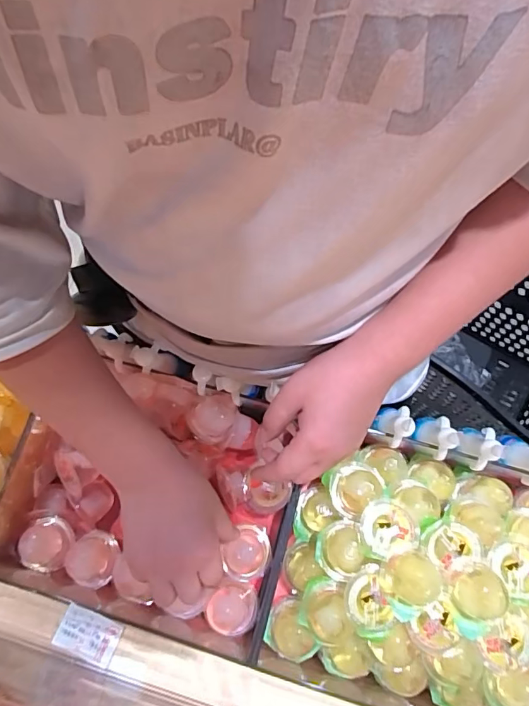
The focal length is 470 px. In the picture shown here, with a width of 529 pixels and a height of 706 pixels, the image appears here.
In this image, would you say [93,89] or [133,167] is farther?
[133,167]

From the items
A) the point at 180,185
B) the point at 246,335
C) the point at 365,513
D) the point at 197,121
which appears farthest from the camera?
the point at 365,513

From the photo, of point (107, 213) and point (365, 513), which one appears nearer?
point (107, 213)

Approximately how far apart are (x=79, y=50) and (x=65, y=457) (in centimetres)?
45.6

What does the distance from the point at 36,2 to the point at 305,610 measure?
0.489m

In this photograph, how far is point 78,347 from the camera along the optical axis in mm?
367

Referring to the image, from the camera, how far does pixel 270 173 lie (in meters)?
0.232

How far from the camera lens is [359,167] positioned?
22.0 centimetres

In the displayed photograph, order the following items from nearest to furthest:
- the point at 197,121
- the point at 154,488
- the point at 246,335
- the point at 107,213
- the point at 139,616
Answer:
the point at 197,121 < the point at 107,213 < the point at 246,335 < the point at 154,488 < the point at 139,616

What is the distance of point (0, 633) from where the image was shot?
1.532 ft

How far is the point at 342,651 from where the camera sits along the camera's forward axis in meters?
0.466

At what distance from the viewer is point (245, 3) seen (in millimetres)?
171

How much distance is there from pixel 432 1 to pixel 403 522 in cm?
41.3

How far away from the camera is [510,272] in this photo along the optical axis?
1.168 feet

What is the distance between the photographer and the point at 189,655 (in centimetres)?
44.7

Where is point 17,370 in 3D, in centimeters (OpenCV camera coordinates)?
(-18.1, 1.3, 34.5)

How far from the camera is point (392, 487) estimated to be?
49.3 centimetres

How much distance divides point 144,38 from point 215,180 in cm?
7.6

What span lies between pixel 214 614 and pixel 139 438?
212mm

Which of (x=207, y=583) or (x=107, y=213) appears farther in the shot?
(x=207, y=583)

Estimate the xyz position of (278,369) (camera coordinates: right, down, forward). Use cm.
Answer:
(1.2, 1.5, 42.7)

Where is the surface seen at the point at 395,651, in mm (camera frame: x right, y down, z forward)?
(117, 267, 419)

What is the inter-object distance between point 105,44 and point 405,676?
54.1 cm
